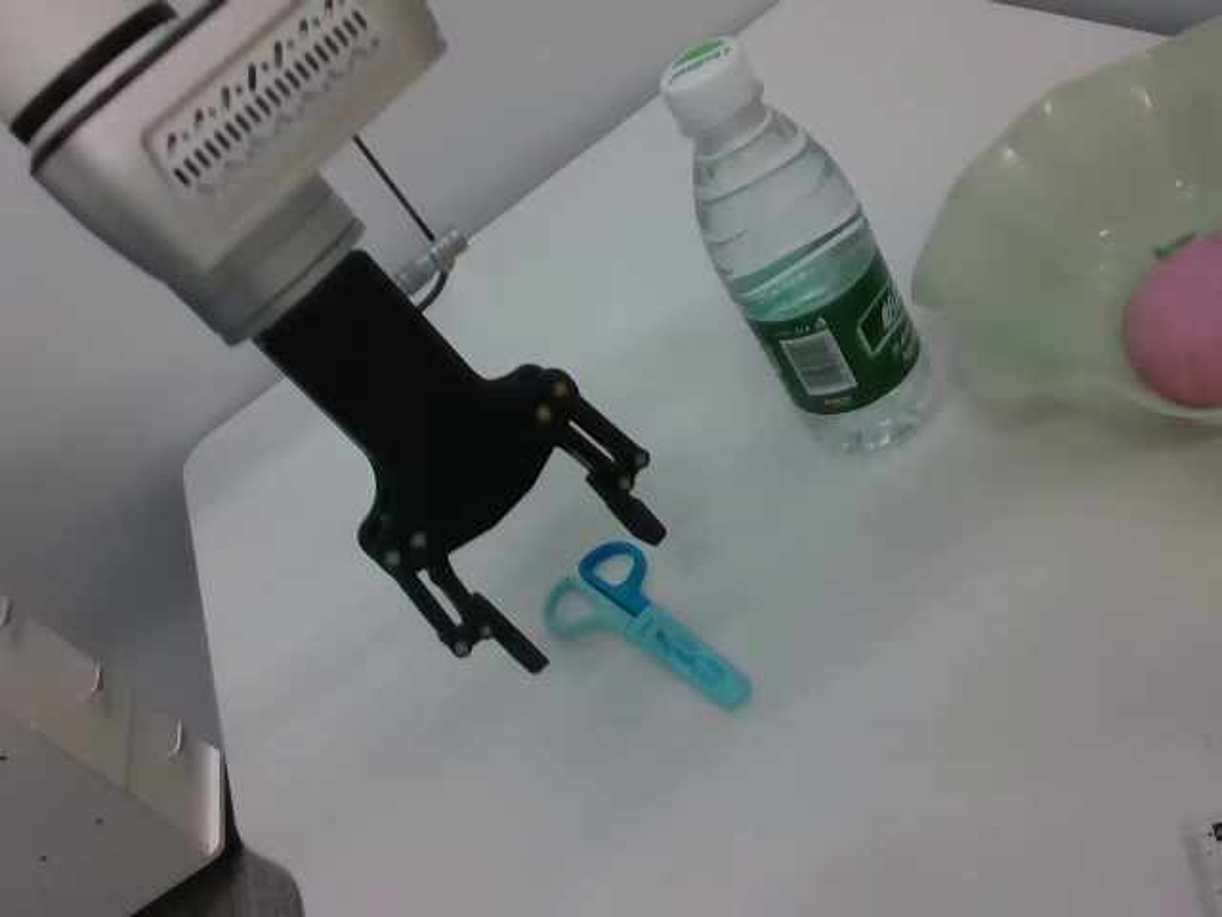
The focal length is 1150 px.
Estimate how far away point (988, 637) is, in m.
0.40
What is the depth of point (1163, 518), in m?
0.40
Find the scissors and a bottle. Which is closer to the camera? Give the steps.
Scissors: pixel (621, 610), depth ≈ 49.0 cm
Bottle: pixel (791, 247), depth ≈ 42.7 cm
Comparison: 42.7 < 49.0
Closer: bottle
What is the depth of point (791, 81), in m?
0.76
